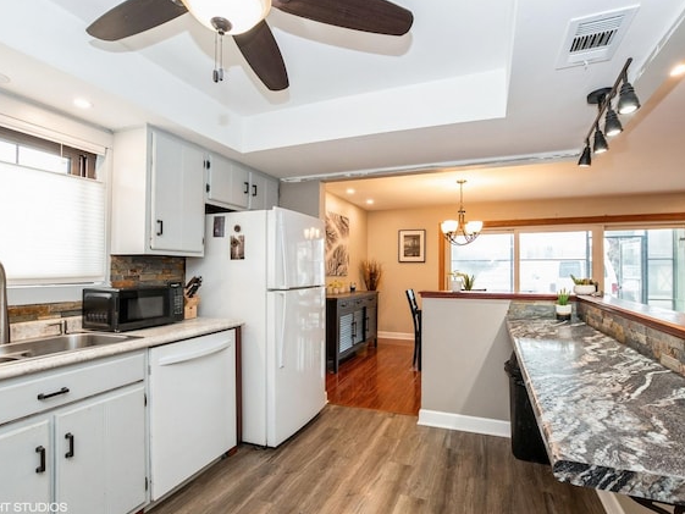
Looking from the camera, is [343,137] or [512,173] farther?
[512,173]

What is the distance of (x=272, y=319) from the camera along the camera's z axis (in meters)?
2.68

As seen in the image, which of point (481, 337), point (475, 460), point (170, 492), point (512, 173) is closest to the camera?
point (170, 492)

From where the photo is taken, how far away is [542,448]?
7.95 ft

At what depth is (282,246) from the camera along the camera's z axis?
2.73 metres

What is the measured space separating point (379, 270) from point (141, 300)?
4.70 m

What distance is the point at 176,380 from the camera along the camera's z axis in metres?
2.15

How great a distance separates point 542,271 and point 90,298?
5808 mm

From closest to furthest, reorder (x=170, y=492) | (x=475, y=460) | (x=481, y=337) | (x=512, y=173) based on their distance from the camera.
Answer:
(x=170, y=492) < (x=475, y=460) < (x=481, y=337) < (x=512, y=173)

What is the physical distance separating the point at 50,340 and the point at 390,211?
5395 mm

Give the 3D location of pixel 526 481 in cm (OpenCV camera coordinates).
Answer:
(115, 139, 222)

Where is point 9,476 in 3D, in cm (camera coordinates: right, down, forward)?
(-127, 84, 145)

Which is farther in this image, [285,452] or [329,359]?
[329,359]

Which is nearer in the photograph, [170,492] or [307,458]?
[170,492]

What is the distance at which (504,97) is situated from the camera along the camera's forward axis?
2116 millimetres

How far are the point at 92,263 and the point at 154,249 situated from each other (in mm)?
388

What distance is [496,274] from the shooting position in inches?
235

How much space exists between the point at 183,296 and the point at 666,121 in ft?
11.9

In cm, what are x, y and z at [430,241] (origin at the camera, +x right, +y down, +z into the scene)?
(155, -28, 635)

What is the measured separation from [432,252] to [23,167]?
5.41 meters

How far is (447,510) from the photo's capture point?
1970 mm

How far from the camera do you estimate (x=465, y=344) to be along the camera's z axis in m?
2.99

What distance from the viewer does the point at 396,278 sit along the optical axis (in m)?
6.57
